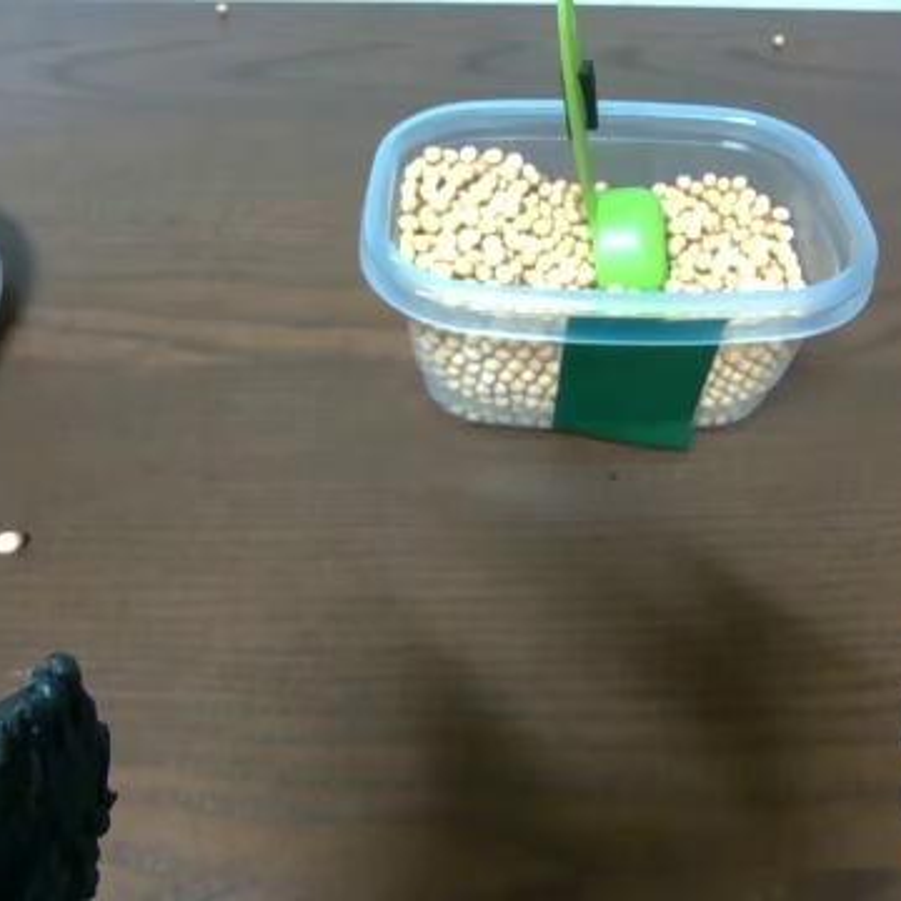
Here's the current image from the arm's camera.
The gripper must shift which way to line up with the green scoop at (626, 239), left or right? Should be right.
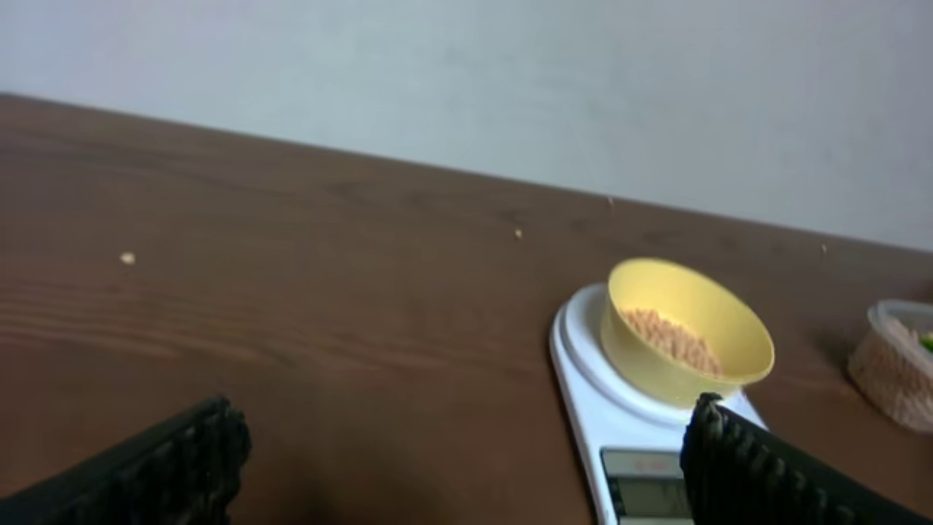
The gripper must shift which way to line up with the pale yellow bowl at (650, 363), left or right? Should be right.
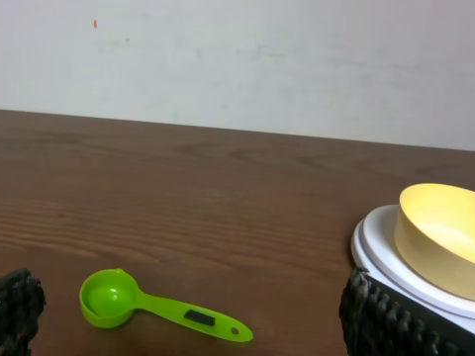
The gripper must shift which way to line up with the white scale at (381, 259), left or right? Should be right.
